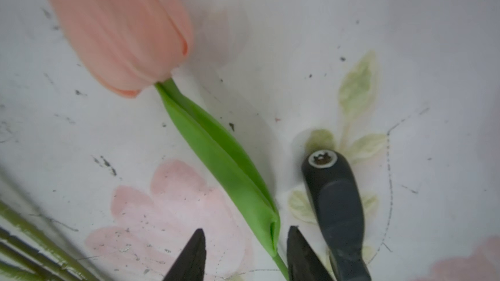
If I want the fingers aimed exactly at the smooth salmon-pink bud, how do I shift them without going forward? I need it in centimeters.
Answer:
left: 3.3 cm; up: 9.1 cm
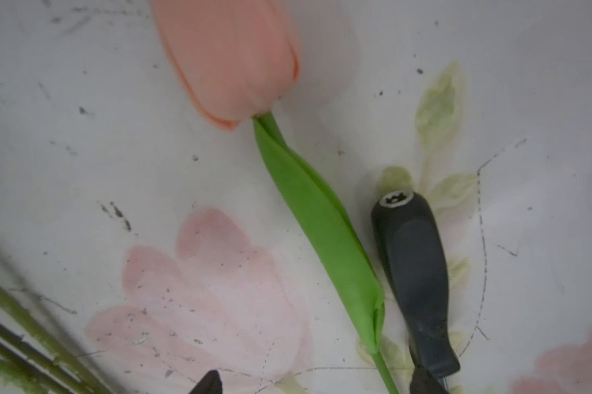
If I want the fingers aimed exactly at the smooth salmon-pink bud, how do I shift them without going forward? I need it in centimeters.
Answer:
left: 2.1 cm; up: 9.8 cm
